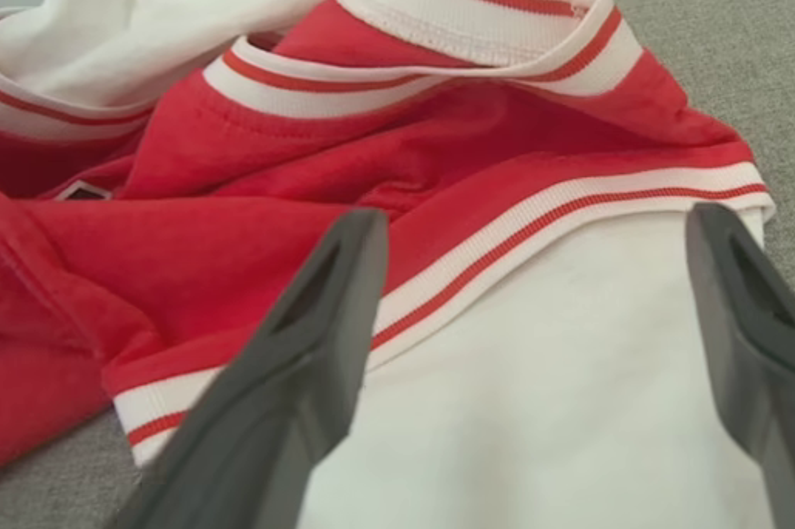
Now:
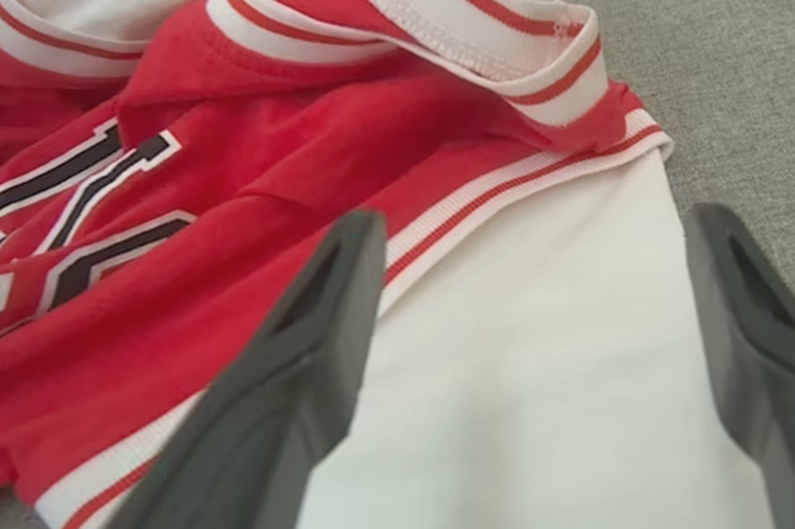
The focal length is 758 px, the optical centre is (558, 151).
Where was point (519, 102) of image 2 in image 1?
moved
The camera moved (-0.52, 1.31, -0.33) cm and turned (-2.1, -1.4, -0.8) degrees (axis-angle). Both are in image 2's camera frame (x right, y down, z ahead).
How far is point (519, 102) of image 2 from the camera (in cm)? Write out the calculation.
Same point in image 1: it moved, so can't triangulate
Depth by eye ≈ 16.9 cm
